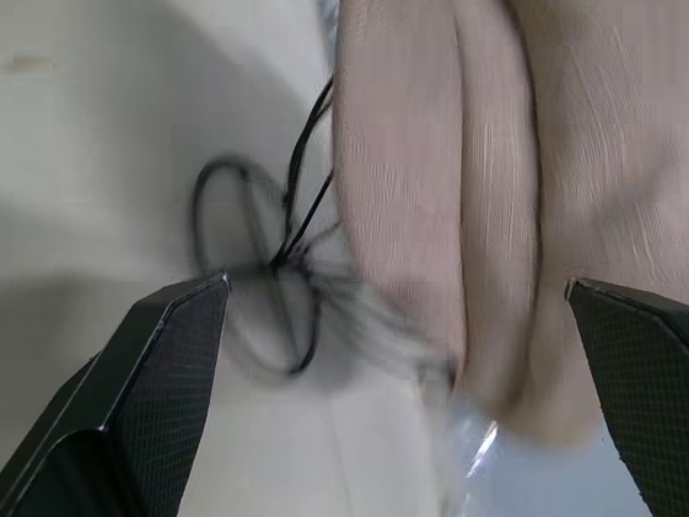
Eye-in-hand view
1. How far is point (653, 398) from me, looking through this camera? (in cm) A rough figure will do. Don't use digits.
eight centimetres
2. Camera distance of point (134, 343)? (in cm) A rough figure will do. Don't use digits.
seven centimetres
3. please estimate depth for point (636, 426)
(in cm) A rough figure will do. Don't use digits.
eight centimetres
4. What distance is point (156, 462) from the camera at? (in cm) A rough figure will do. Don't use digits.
seven centimetres
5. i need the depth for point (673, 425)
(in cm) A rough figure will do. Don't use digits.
seven centimetres
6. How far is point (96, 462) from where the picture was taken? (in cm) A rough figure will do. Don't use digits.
six centimetres
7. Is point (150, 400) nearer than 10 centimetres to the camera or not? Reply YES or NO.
YES
